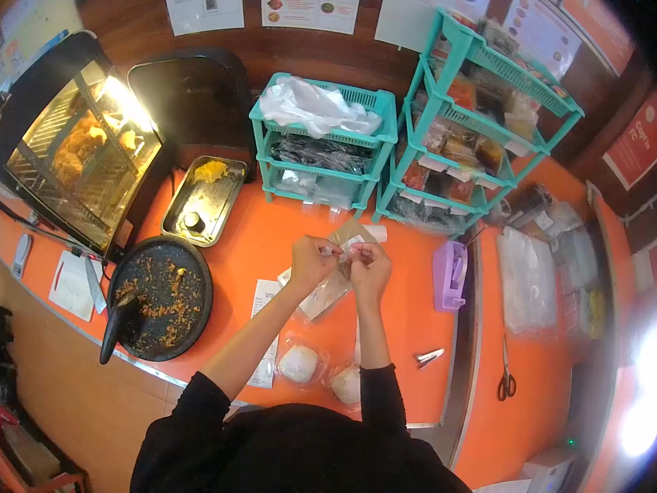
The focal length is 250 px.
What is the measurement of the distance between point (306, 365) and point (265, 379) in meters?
0.12

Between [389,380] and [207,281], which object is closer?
[389,380]

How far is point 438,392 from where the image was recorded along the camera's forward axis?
1.883ft

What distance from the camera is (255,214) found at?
2.361 feet

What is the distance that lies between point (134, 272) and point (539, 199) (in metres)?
1.23

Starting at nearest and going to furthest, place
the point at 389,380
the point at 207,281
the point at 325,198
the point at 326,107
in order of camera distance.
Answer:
1. the point at 389,380
2. the point at 326,107
3. the point at 207,281
4. the point at 325,198

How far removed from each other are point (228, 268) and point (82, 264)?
58.8cm

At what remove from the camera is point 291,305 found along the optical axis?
368 mm

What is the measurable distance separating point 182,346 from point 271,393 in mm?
252

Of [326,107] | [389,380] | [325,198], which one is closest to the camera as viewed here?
[389,380]

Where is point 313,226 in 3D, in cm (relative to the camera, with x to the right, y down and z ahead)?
(-4.1, -5.5, 71.1)

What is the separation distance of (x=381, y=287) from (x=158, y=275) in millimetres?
590

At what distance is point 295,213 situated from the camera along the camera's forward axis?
726mm

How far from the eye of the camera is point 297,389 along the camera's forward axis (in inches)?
21.10

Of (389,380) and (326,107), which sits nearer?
(389,380)

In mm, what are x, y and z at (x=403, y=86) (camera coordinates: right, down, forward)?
(212, -436, 567)

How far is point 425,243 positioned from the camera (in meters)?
0.80

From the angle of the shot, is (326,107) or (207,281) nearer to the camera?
(326,107)

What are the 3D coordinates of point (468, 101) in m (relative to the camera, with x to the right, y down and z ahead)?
(0.267, -0.272, 0.362)

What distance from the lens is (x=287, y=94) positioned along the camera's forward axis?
48.0 centimetres

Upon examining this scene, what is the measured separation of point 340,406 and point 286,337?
21.3 cm

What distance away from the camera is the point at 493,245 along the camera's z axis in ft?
2.25

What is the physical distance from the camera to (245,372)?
31.0 centimetres
